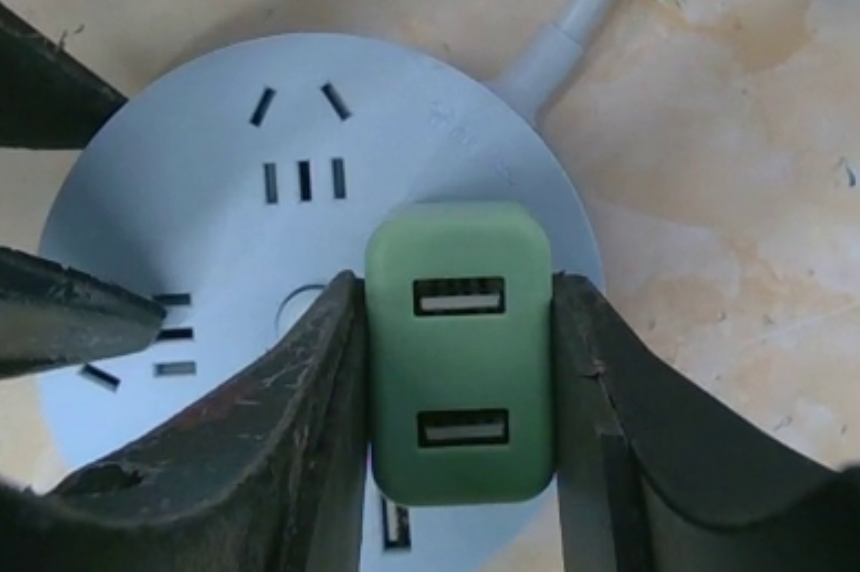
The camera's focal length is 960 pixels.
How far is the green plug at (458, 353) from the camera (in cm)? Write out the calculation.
Physical span ≈ 4.1 cm
Endpoints: (457, 204), (461, 504)
Apparent span = sqrt((461 - 457)^2 + (504 - 204)^2) = 300 px
Depth = focal length * physical span / apparent span = 960 * 4.1 / 300 = 13.1 cm
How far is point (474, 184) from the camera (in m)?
0.174
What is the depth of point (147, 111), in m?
0.175
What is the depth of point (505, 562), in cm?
20.5
